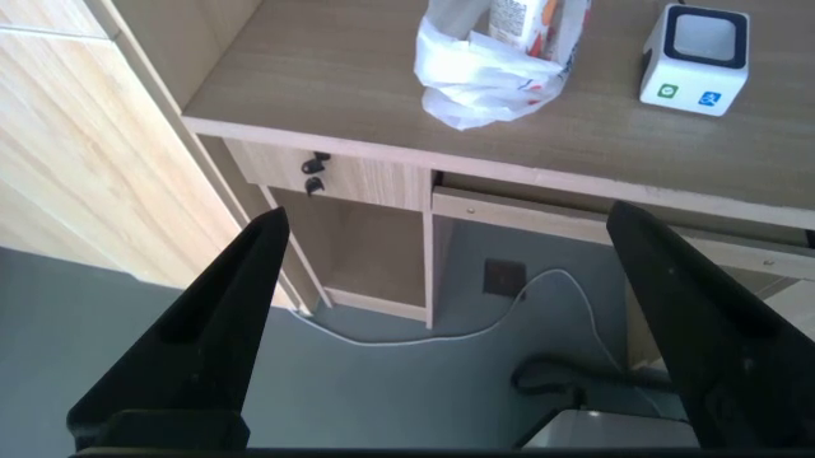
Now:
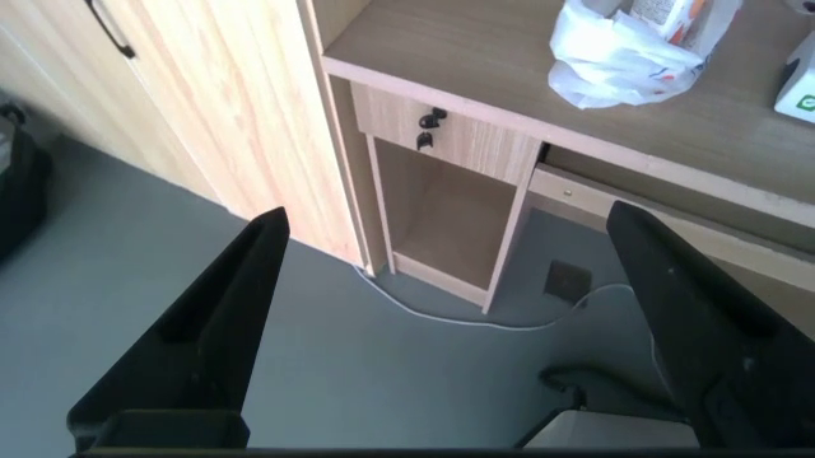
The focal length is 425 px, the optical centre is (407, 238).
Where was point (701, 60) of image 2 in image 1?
[562, 67]
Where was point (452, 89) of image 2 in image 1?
[327, 132]
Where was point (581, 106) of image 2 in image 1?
[460, 127]
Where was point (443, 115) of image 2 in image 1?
[326, 157]
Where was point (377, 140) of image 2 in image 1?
[272, 189]
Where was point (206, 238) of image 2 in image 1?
[119, 313]
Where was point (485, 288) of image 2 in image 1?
[422, 304]
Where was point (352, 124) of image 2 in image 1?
[238, 177]
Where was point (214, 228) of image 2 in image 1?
[126, 299]
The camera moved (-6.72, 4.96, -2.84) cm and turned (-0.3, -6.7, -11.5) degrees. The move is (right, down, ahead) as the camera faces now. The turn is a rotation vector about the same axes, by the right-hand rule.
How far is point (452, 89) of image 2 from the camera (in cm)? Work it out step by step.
Same point in image 1: (327, 132)
Lens distortion: small
Without the rotation = (327, 132) rotated by (0.3, 6.7, 11.5) degrees = (400, 122)
Parallax in x = 400 - 452 = -52 px
Pixels from centre = 400 - 407 = -7 px
Depth = (focal length * move right - pixels from centre * move ahead) / parallax = (425 * (-6.72) - (-7) * (-2.84)) / (-52) = (-2856 - 19.88) / (-52) = -2875.88 / (-52) = 55.3 cm
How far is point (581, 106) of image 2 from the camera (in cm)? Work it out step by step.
Same point in image 1: (460, 127)
Lens distortion: small
Without the rotation = (460, 127) rotated by (0.3, 6.7, 11.5) degrees = (533, 140)
Parallax in x = 533 - 581 = -48 px
Pixels from centre = 533 - 407 = 126 px
Depth = (focal length * move right - pixels from centre * move ahead) / parallax = (425 * (-6.72) - 126 * (-2.84)) / (-48) = (-2856 - (-357.84)) / (-48) = -2498.16 / (-48) = 52.0 cm
